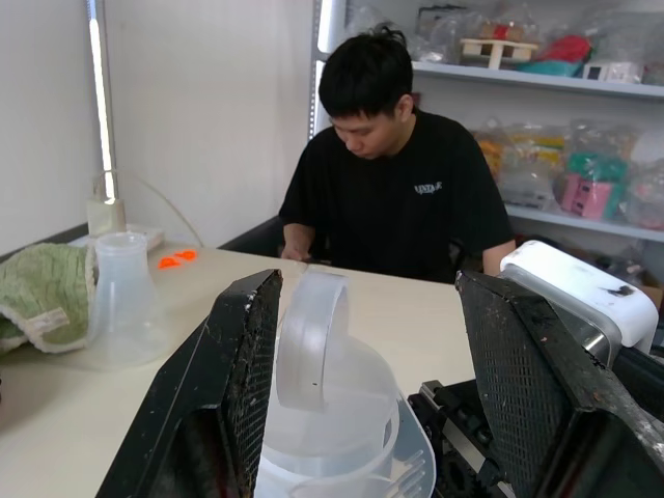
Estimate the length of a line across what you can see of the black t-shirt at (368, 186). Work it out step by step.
Physical size ≈ 50.4 cm
Endpoints: (294, 176), (503, 207)
Size in pixels = √((503 − 294)² + (207 − 176)²) = 211 px
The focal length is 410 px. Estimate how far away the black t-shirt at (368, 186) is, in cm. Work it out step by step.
Depth = focal length × physical size / size in pixels = 410 × 50.4 / 211 = 97.9 cm
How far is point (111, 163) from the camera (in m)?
0.976
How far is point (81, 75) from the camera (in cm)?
86.0
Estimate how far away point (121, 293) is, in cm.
42.0
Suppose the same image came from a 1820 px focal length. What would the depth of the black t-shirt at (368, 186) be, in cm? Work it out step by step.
Depth = focal length × physical size / size in pixels = 1820 × 50.4 / 211 = 434.7 cm
